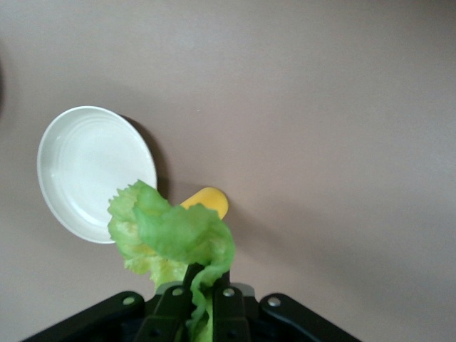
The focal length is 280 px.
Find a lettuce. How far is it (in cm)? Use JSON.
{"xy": [160, 238], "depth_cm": 16.3}
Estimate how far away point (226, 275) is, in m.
0.14
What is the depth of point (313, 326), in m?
0.10
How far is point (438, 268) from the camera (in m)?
0.31
